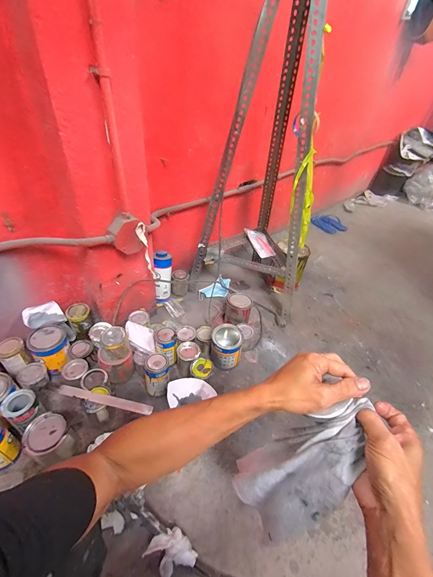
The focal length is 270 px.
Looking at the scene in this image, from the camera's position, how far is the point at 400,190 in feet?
7.68

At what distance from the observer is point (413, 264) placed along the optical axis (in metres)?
1.57

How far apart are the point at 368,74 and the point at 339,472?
2.08 m

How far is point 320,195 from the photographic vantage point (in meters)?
1.87

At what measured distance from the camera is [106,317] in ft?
2.95

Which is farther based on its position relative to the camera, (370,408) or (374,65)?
(374,65)

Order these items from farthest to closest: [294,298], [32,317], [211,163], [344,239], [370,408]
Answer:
[344,239], [294,298], [211,163], [32,317], [370,408]

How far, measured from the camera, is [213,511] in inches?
24.15

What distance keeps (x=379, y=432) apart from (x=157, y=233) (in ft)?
3.21

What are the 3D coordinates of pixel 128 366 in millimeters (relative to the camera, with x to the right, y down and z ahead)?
(-261, 234, 801)

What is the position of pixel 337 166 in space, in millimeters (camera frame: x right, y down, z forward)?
(812, -817, 1797)

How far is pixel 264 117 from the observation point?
1.11 metres

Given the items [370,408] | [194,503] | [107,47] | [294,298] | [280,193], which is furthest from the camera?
[280,193]

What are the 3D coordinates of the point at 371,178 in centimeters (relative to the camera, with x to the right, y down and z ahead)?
(134.1, -95.4, 232.0)

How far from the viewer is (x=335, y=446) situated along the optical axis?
30.9cm

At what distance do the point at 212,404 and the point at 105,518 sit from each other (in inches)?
18.89

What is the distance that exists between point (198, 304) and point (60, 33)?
0.88 m

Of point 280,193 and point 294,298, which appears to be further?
point 280,193

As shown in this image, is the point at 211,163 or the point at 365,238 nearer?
the point at 211,163

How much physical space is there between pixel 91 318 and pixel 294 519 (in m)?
0.88

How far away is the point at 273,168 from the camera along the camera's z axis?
3.554 feet

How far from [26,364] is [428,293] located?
1786mm

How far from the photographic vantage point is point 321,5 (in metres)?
0.64
